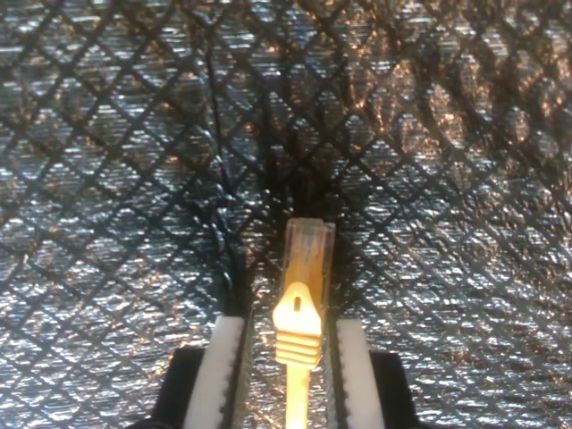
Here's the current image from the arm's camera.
The estimated depth of pixel (137, 174) from the camera is 13 cm.
Relative to the camera, pixel (398, 348) sits at a depth of 15 cm.
The camera is separated from the black quilted mat at (447, 178) by 13 cm.
The estimated distance from the black quilted mat at (447, 178) to pixel (201, 135) is 6 cm.
Measured point to point, pixel (259, 298) and pixel (397, 181) are 5 cm apart.
Subtracting the depth of pixel (17, 19) from that of pixel (397, 181) gives 2 cm.
